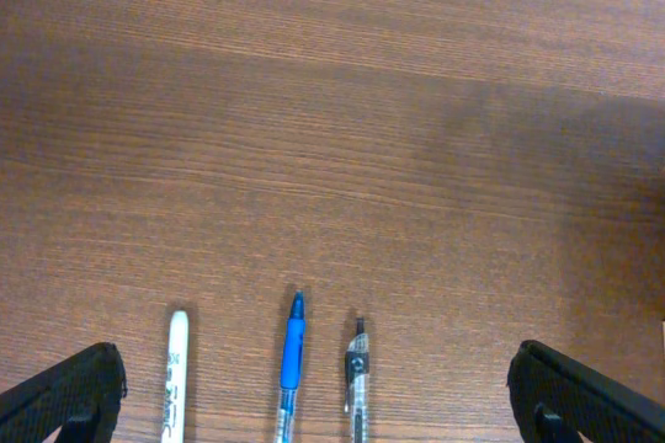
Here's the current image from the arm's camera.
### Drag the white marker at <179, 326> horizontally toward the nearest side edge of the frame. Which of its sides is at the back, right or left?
right

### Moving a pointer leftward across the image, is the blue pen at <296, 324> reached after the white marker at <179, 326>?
no

